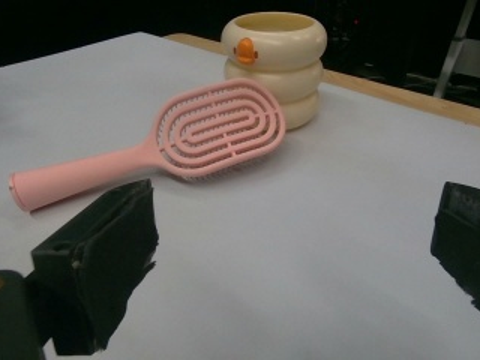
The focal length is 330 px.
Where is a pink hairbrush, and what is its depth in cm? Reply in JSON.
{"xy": [219, 123], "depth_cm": 28.6}
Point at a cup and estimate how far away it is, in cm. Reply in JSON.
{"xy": [273, 41], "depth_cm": 28.3}
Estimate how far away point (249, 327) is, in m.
0.181
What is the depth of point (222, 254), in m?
0.220
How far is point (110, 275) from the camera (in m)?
0.070
